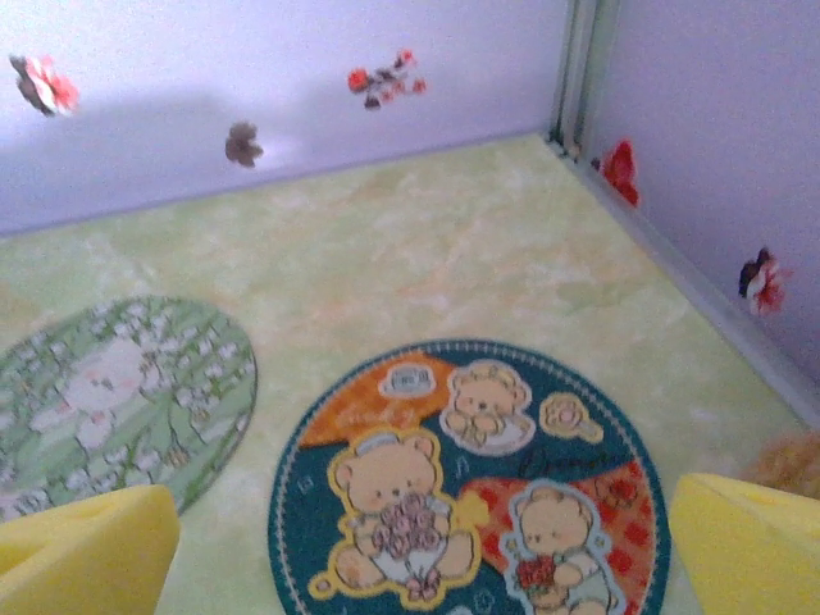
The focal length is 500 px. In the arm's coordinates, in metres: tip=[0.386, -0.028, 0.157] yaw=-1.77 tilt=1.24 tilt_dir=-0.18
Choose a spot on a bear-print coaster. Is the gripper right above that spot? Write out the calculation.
Bear-print coaster: pixel (469, 475)
Spot straight below the gripper: below the picture
Offset right in the picture: about 0.014 m
Offset up in the picture: about 0.075 m
Picture right, in the arm's axes = (cos(yaw), sin(yaw)) = (cos(-1.77), sin(-1.77)) = (-0.198, -0.980)
Picture up, in the arm's axes = (-sin(yaw), cos(yaw)) = (0.980, -0.198)
Move = offset right * picture right + offset up * picture up = 0.014 * (-0.198, -0.980) + 0.075 * (0.980, -0.198) = (0.071, -0.029) m
Goal = tip + move = (0.386, -0.028) + (0.071, -0.029) = (0.457, -0.057) m
Distance to move = sqrt(0.071^2 + (-0.029)^2) = 0.077 m
Lined up (within 0.02 m)? 0.077 >= 0.02, so no
